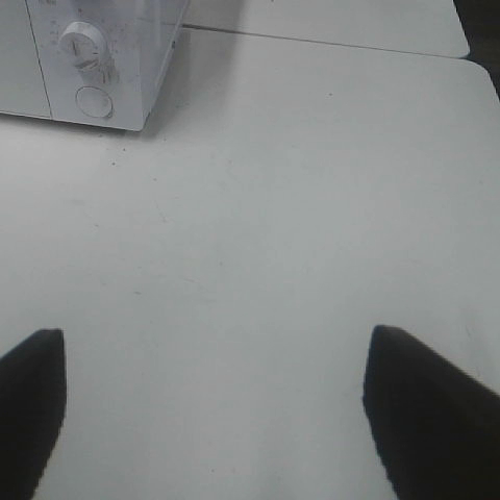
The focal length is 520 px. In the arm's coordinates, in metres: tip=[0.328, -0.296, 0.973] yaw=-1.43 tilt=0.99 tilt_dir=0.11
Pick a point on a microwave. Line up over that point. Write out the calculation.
Microwave: pixel (76, 61)
Where the gripper would land: below the image
Gap right in the image ~ -0.106 m
Gap up in the image ~ 0.341 m
Image right, in the arm's axes = (cos(yaw), sin(yaw)) = (cos(-1.43), sin(-1.43)) = (0.140, -0.990)
Image up, in the arm's axes = (-sin(yaw), cos(yaw)) = (0.990, 0.140)
Move = gap right * image right + gap up * image up = -0.106 * (0.140, -0.990) + 0.341 * (0.990, 0.140) = (0.323, 0.153) m
Target = tip + move = (0.328, -0.296) + (0.323, 0.153) = (0.651, -0.143) m
Distance to move = sqrt(0.323**2 + 0.153**2) = 0.357 m
Lined up to begin with (within 0.02 m)? 0.357 >= 0.02, so no
